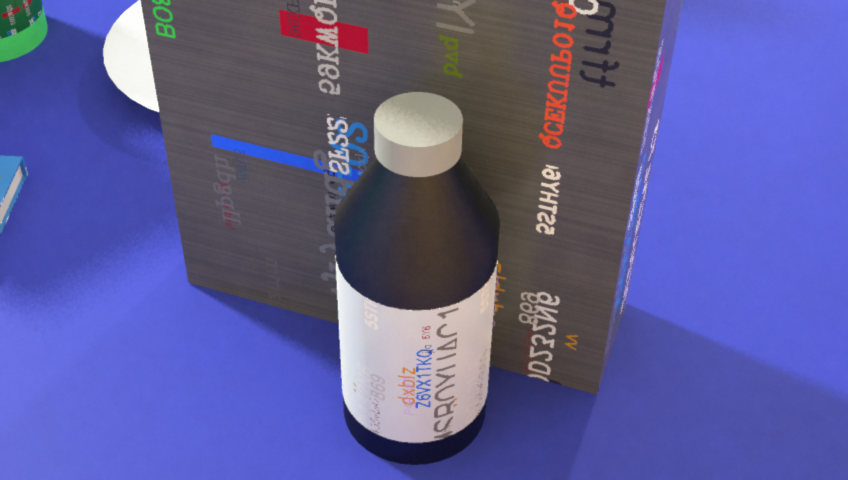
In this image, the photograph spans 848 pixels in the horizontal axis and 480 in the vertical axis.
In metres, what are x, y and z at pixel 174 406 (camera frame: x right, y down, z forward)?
(-0.105, 0.070, 0.518)

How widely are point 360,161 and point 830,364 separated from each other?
0.752ft

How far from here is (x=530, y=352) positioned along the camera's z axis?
1.710 ft

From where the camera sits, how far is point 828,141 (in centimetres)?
65.3

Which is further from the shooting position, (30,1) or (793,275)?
(30,1)

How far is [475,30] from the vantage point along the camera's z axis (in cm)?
42.1

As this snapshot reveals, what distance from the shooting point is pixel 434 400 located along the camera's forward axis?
1.545 feet

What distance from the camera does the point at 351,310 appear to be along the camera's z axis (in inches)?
17.78

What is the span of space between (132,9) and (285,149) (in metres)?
0.263

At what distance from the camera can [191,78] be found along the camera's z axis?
48.2cm

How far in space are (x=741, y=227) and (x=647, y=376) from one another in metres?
0.112

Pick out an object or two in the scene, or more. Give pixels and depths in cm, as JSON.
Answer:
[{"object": "bottle", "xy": [416, 287], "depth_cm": 42.6}]

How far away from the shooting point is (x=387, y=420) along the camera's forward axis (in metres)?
0.481

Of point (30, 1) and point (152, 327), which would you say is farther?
point (30, 1)

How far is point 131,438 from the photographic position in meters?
0.506

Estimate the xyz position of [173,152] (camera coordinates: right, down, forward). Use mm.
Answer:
(-105, -37, 514)

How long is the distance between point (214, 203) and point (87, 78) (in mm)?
200

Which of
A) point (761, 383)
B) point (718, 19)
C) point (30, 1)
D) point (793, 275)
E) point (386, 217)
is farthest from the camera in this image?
point (718, 19)
